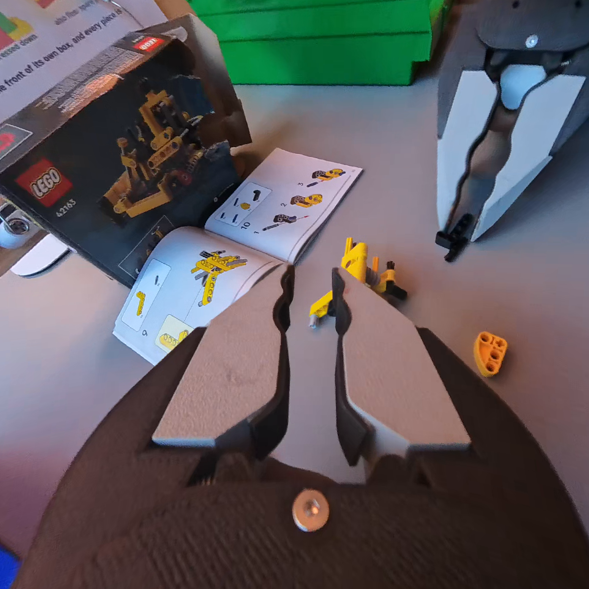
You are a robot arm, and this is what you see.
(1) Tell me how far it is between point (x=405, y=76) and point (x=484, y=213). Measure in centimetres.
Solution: Around 22.1 cm
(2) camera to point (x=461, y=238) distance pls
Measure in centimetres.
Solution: Around 21.6 cm
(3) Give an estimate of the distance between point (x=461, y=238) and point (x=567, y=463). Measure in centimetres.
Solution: Around 14.5 cm
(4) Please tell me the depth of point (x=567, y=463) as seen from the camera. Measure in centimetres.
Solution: Around 14.2 cm
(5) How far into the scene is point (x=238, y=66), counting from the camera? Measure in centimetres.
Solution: Around 39.8 cm
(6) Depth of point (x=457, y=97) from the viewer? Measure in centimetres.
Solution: Around 19.5 cm
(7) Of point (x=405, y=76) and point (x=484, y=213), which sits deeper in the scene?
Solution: Point (x=405, y=76)
